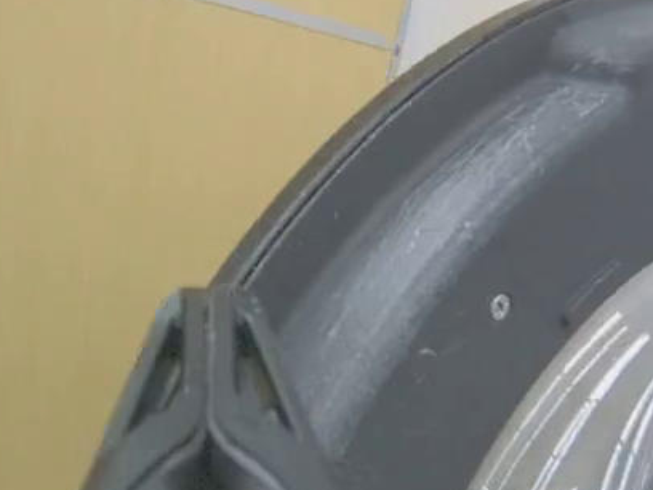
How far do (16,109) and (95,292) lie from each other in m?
0.225

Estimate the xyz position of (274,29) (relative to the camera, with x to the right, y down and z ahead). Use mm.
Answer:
(-66, -271, 996)

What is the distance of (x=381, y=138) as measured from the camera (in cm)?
22.8

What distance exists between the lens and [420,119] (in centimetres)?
23.1

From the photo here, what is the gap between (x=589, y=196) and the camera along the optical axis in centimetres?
24.3

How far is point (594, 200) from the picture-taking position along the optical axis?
0.805 ft

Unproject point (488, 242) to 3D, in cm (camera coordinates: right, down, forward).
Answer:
(4.4, 0.0, 22.4)

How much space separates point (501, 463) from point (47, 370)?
66.5 cm

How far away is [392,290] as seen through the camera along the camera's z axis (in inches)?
8.51

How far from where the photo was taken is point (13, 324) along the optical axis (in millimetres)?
755

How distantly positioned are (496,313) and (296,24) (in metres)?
0.860

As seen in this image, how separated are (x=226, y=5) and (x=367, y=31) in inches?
12.41

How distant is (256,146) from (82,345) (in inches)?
13.54

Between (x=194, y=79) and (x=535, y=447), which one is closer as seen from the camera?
(x=535, y=447)

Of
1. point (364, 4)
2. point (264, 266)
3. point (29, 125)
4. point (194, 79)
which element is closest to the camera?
point (264, 266)

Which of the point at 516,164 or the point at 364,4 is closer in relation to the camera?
the point at 516,164

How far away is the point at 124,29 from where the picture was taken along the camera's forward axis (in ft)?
2.604

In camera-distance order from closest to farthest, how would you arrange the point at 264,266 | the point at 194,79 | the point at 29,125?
the point at 264,266 < the point at 29,125 < the point at 194,79

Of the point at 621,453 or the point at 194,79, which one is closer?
the point at 621,453

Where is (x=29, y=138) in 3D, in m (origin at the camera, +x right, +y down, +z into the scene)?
(-0.282, -0.101, 0.723)

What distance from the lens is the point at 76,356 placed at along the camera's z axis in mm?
833

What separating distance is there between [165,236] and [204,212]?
2.74 inches

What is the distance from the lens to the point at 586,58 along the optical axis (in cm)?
24.7
